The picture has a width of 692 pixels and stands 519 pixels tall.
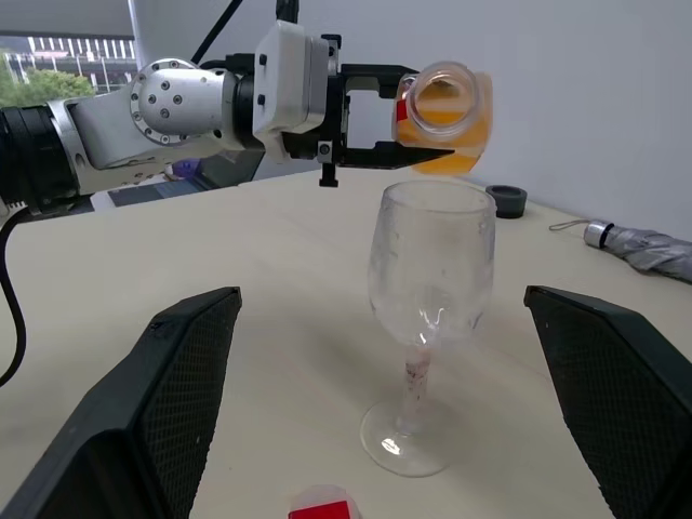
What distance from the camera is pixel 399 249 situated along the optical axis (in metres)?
0.22

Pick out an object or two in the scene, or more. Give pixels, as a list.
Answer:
- glass (430, 271)

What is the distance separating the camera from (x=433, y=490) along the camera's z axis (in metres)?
0.26

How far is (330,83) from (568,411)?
223mm

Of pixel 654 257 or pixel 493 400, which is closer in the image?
pixel 493 400

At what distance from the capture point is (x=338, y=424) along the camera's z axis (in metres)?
0.31

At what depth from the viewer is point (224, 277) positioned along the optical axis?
0.49 meters

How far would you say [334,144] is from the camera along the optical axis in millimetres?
270

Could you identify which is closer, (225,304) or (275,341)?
(225,304)

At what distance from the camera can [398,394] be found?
33.4cm

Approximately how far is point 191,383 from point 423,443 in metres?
0.26

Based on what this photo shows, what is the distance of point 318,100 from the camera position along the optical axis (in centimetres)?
23.2

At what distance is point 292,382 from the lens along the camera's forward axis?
1.130ft

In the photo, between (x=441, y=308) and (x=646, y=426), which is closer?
(x=646, y=426)

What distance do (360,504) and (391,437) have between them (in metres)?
0.06

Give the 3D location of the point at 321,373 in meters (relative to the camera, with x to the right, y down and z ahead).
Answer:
(-0.015, 0.095, 0.354)

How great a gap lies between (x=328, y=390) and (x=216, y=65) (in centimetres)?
25.1

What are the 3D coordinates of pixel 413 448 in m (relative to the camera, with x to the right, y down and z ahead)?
(0.050, 0.129, 0.289)
